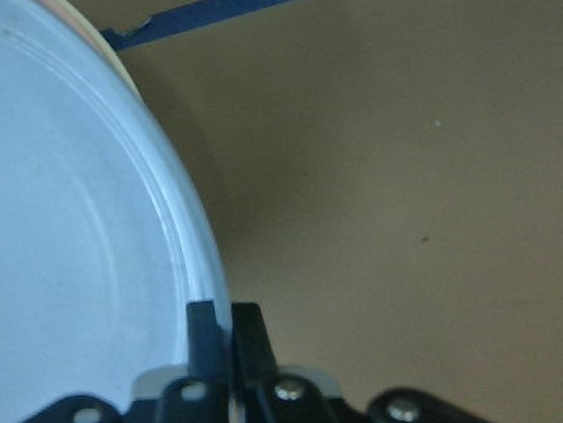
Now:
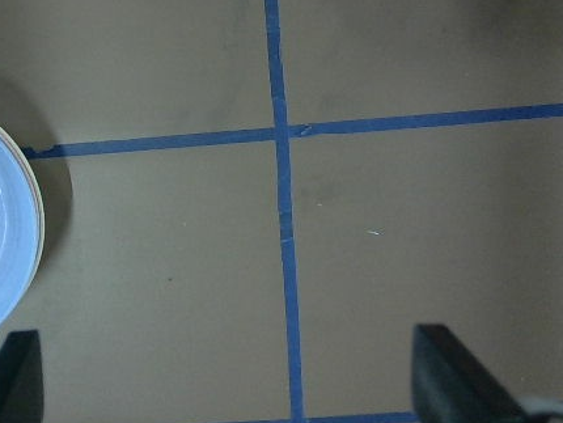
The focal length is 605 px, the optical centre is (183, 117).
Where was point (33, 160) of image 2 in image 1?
[123, 50]
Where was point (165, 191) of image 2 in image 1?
[386, 62]
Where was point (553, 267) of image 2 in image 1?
out of view
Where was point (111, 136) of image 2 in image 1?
out of view
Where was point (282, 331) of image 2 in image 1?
out of view
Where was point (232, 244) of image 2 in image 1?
[548, 145]
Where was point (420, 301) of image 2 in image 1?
out of view
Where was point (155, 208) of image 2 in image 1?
[370, 100]
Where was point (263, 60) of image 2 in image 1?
out of view
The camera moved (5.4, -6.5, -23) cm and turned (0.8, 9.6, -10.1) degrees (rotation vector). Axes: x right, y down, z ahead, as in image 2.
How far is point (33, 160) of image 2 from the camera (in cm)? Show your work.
Match in image 1: (123, 50)
Lens distortion: small
With the camera's turn undone = (123, 50) rotated by (-0.8, -9.6, 10.1) degrees = (31, 38)
Parallax in y = 38 - 160 = -122 px
Pixels from centre = 38 - 117 = -79 px
Depth = (focal length * move down - pixels from centre * move ahead) / parallax = (605 * (-6.5) - (-79) * (-23)) / (-122) = (-3932.5 - 1817) / (-122) = -5749.5 / (-122) = 47.1 cm
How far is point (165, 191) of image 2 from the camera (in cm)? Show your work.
Match in image 1: (386, 62)
Lens distortion: small
With the camera's turn undone = (386, 62) rotated by (-0.8, -9.6, 10.1) degrees = (284, 99)
Parallax in x = 284 - 165 = 119 px
Pixels from centre = 284 - 183 = 101 px
Depth = (focal length * move right - pixels from centre * move ahead) / parallax = (605 * 5.4 - 101 * (-23)) / 119 = (3267 - (-2323)) / 119 = 5590 / 119 = 47.0 cm
